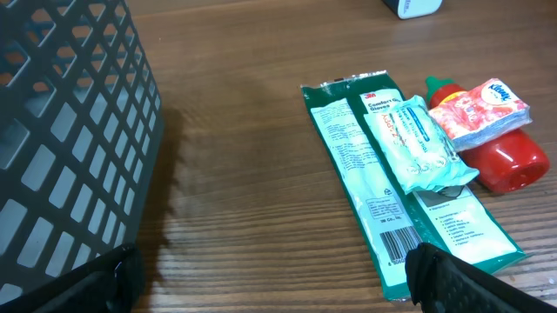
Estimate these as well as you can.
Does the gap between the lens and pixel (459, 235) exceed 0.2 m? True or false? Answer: true
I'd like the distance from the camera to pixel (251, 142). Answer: 0.379 m
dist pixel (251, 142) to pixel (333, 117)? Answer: 0.114 m
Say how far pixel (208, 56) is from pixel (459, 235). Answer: 0.462 m
